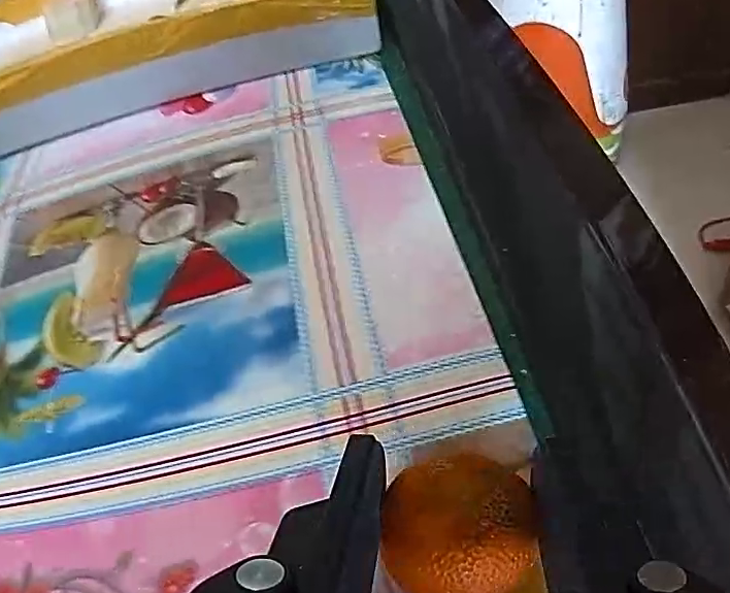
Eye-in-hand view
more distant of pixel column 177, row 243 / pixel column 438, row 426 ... Pixel column 177, row 243.
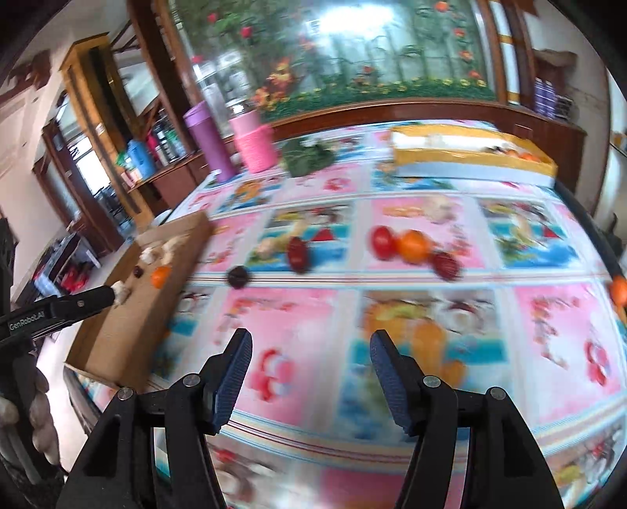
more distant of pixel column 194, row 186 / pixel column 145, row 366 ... Pixel column 194, row 186.
